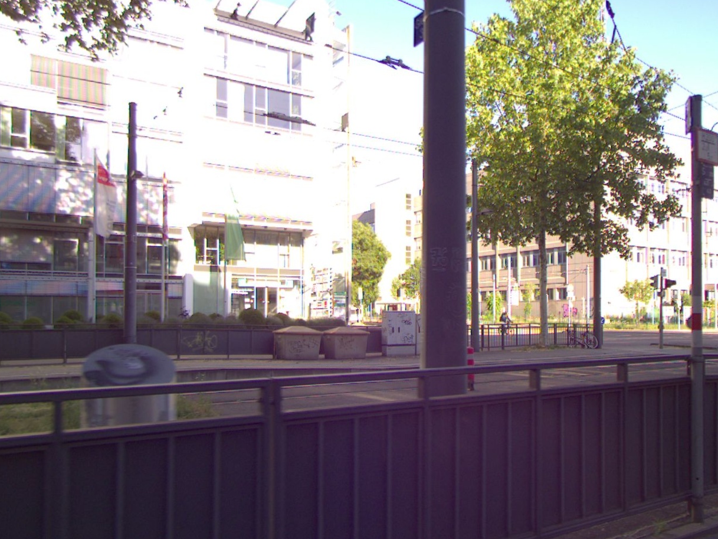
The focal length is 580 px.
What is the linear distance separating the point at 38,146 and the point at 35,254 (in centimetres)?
615

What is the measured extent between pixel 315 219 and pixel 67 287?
16.9 meters

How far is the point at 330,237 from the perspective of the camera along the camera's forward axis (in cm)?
5121

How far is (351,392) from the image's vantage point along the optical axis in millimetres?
10566

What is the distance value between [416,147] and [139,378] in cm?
927

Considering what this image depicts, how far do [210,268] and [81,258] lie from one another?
26.9ft

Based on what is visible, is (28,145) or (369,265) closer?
(28,145)

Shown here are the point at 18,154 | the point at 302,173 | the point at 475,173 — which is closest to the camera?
the point at 475,173

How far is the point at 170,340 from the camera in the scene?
1632cm

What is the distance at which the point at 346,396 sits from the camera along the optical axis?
9.97 meters

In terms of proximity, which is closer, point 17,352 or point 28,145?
point 17,352

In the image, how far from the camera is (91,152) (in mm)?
29869

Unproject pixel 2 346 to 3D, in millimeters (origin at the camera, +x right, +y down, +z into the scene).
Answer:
(-8725, 1818, 14338)

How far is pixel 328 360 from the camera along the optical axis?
14.6 m

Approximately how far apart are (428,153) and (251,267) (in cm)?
3997

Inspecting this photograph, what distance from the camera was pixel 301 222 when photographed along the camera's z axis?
42.6 metres

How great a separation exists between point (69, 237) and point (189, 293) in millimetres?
9990

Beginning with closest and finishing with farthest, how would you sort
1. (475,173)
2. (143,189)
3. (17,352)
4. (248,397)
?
(248,397), (17,352), (475,173), (143,189)

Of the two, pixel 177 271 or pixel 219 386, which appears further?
pixel 177 271

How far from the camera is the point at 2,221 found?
115ft

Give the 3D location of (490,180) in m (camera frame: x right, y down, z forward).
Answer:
(4.89, -3.16, 21.62)

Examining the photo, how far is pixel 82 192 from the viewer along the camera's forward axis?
1404 inches

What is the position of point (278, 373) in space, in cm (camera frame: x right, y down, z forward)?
(-177, 221, 1279)
